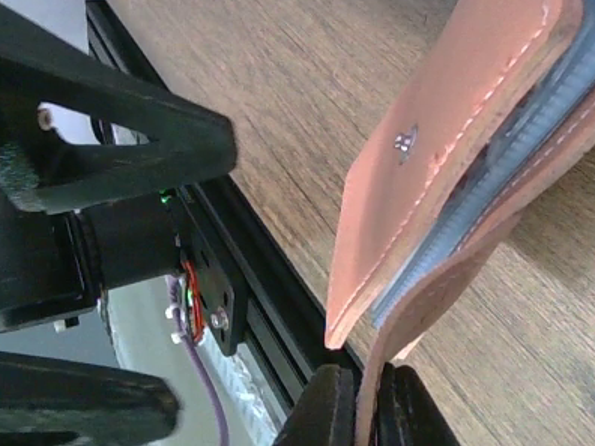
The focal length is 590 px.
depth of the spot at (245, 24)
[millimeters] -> 282 millimeters.
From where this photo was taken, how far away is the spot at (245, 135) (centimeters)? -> 31.3 centimeters.
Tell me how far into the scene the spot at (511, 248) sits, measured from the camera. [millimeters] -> 161 millimeters.
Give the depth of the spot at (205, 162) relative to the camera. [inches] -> 6.1 inches.
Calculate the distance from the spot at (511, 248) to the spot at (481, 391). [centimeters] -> 5.4 centimeters.
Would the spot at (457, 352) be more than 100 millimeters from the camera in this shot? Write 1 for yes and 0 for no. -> 1
